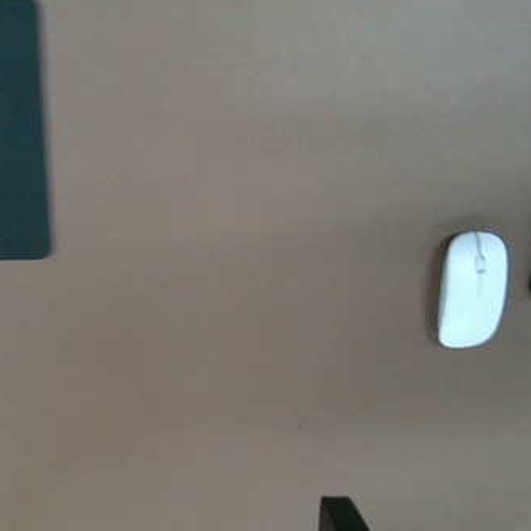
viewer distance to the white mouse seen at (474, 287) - 0.565 m
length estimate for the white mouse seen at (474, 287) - 0.112 m
